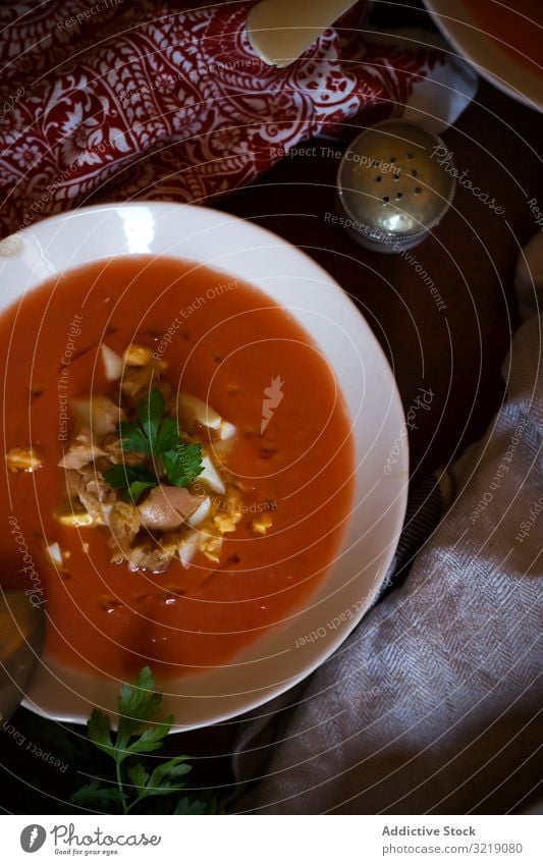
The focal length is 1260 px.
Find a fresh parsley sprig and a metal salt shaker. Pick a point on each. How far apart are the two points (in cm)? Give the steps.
Fresh parsley sprig: pixel (131, 747), depth ≈ 50.0 cm
Metal salt shaker: pixel (393, 185), depth ≈ 52.4 cm
Gap in the image plane ≈ 25.2 cm
Depth gap = 52.4 - 50.0 = 2.4 cm
Straight-line distance = sqrt(gap in the image plane^2 + depth gap^2) = sqrt(25.2^2 + 2.4^2) = 25.3 cm
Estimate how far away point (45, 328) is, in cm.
52.5
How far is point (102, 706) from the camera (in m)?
0.516
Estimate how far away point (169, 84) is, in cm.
53.6
